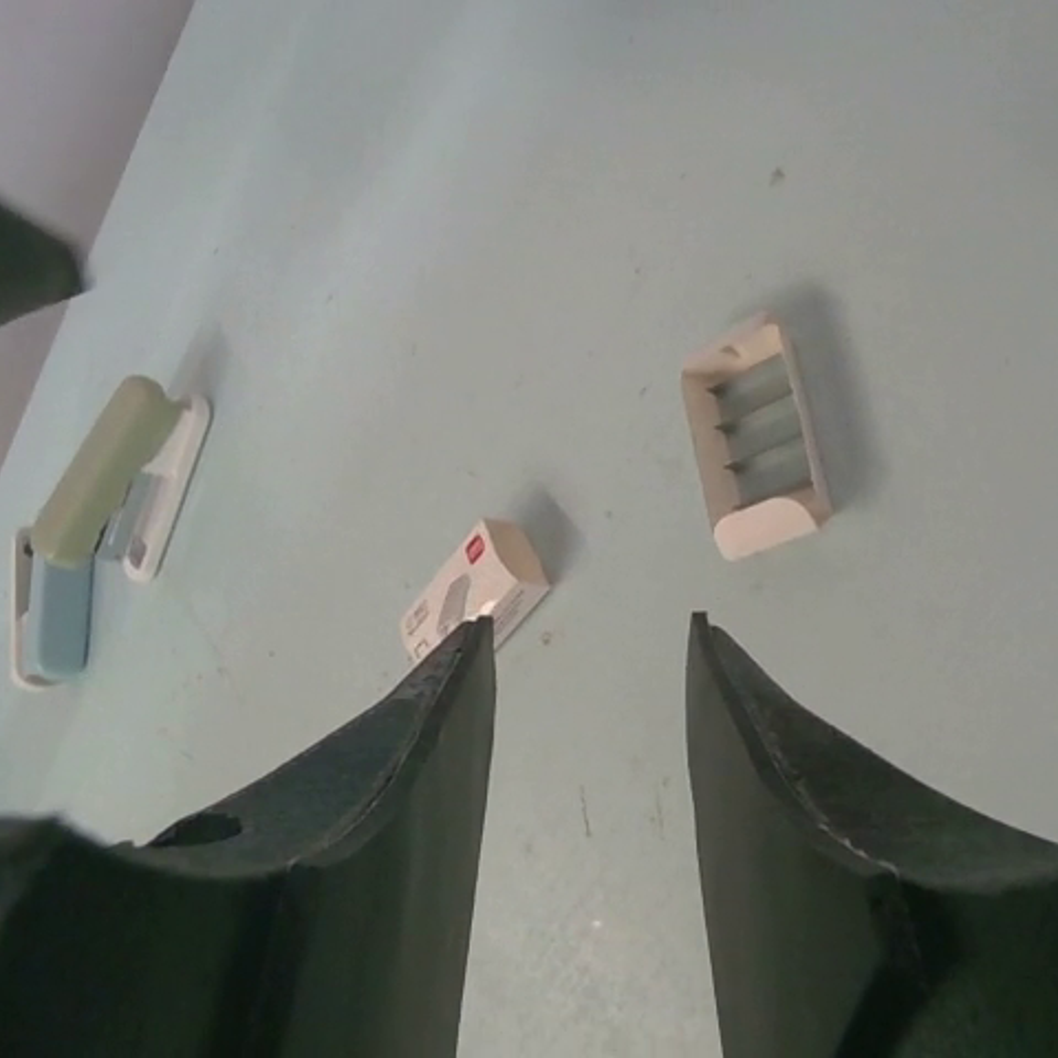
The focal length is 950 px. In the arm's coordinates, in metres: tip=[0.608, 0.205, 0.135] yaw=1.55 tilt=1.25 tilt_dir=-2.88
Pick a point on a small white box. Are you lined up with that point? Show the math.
Small white box: at (490, 583)
Spot straight below the gripper: (892, 686)
Error right in the picture ≈ -0.125 m
Error up in the picture ≈ 0.039 m
Picture right, in the arm's axes = (cos(yaw), sin(yaw)) = (cos(1.55), sin(1.55)) = (0.021, 1.000)
Picture up, in the arm's axes = (-sin(yaw), cos(yaw)) = (-1.000, 0.021)
Move = error right × picture right + error up × picture up = -0.125 × (0.021, 1.000) + 0.039 × (-1.000, 0.021) = (-0.042, -0.124) m
Target = tip + move = (0.608, 0.205) + (-0.042, -0.124) = (0.566, 0.081) m
Length of the move = √((-0.042)² + (-0.124)²) = 0.131 m
Lined up (within 0.02 m)? 0.131 ≥ 0.02, so no
